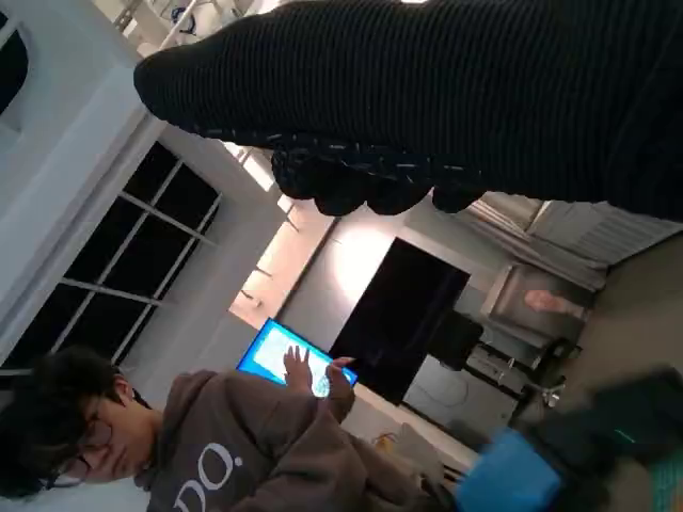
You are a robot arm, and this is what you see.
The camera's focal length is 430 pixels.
Input: Please report the distance between the lens and the brown hoodie at (247, 460).
Output: 64.4 centimetres
Input: Please report the distance between the lens and the spot at pixel (350, 111).
Output: 7.2 centimetres
Input: Please report the distance between the lens and the spot at pixel (358, 27).
Output: 7.0 centimetres
Input: Please report the distance between the lens and the spot at pixel (580, 144).
Output: 6.1 centimetres
Input: Please report the distance between the lens and the spot at pixel (232, 387).
Output: 72.3 centimetres
